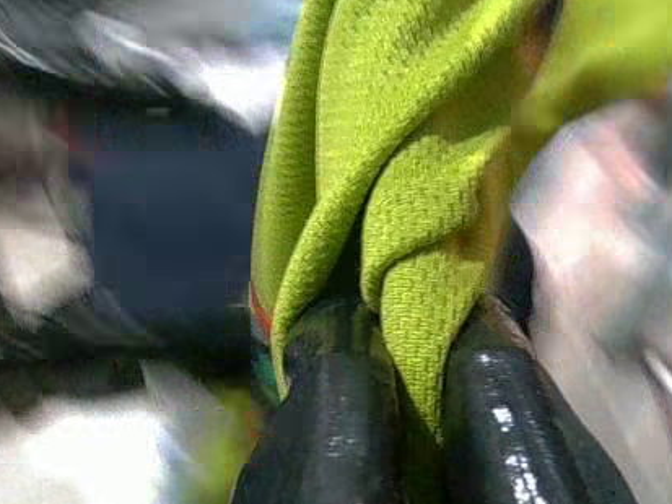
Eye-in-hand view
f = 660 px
[request] Checking: how far is pixel (482, 17) from my camera right now? Answer in inches. A rough figure will do. Answer in JSON.
[reply] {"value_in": 3}
[request] What's the distance from my viewpoint to pixel (428, 443)? Answer in inches. A rough figure will do. Answer in JSON.
[reply] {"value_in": 3}
[request] Could you estimate how far pixel (418, 373) is from the camera? Answer in inches. A rough figure will do. Answer in JSON.
[reply] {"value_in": 3}
[request] depth of pixel (514, 21)
Answer in inches. A rough figure will do. Answer in JSON.
[reply] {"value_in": 3}
[request] At what distance from the camera does pixel (523, 348) appear? Answer in inches. A rough figure will do. Answer in JSON.
[reply] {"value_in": 3}
[request] How far does pixel (407, 304) lie from the point of view of this shot? Answer in inches. A rough figure will do. Answer in JSON.
[reply] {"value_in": 3}
